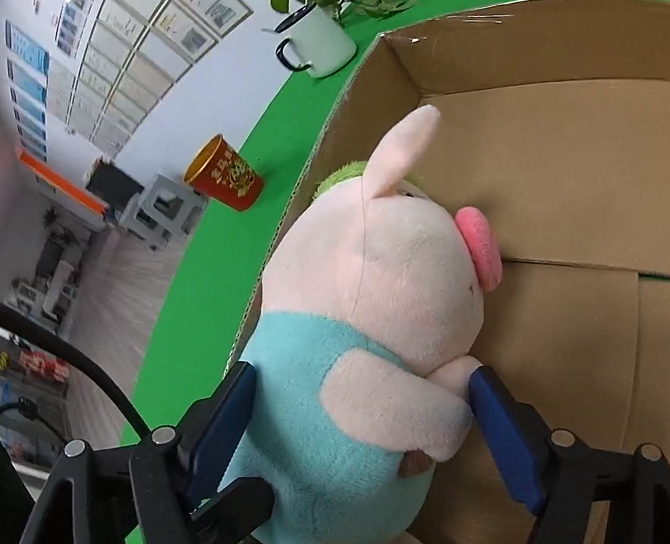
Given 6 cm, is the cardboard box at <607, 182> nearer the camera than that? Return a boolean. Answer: false
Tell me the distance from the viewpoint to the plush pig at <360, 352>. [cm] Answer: 9 cm
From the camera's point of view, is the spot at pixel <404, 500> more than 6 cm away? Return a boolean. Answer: true
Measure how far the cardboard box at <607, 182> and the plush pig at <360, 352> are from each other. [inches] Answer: 7 in
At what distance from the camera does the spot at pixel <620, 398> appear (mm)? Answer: 97 mm
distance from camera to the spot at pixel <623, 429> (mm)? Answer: 89 mm
